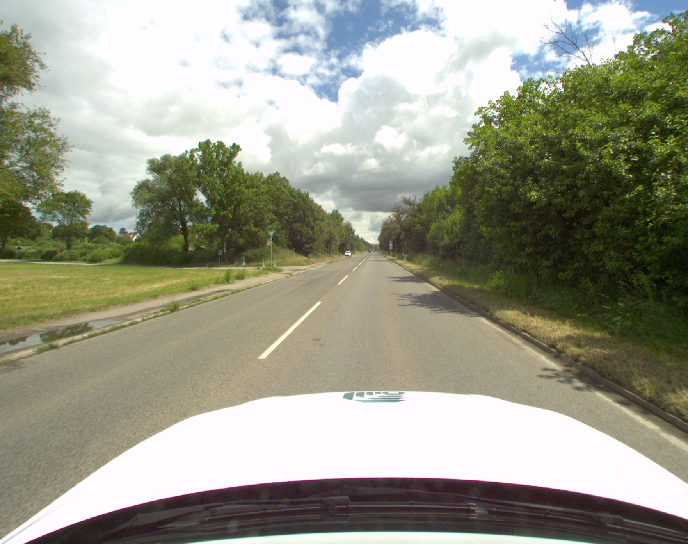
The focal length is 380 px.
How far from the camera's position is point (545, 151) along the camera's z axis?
920cm

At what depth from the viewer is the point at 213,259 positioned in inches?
1864

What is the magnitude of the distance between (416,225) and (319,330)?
1808 inches

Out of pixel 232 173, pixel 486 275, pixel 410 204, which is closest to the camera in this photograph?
pixel 486 275

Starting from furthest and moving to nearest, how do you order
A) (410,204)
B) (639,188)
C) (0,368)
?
(410,204)
(639,188)
(0,368)

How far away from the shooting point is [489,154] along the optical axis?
36.8 ft

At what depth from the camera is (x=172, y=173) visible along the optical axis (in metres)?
48.2

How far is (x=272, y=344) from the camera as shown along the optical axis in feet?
21.2

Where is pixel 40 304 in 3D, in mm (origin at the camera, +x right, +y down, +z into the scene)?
(-12760, 1309, 17008)

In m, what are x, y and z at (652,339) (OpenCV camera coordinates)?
(4.92, 1.05, 5.79)

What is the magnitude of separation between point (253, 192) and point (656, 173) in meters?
43.8

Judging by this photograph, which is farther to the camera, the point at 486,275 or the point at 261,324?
the point at 486,275

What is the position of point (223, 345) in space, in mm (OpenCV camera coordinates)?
(-2007, 1210, 6609)

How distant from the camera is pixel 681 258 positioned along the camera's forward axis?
691 centimetres

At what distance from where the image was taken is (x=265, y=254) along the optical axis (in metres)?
45.9

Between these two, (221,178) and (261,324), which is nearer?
(261,324)

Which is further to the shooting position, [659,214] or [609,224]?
[609,224]

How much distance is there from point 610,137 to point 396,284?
32.9ft

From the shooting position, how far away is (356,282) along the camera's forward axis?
18346mm

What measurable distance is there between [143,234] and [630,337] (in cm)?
5428

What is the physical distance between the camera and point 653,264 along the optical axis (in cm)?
707

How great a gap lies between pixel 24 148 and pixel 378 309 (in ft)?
37.0

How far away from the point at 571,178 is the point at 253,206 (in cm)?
4225
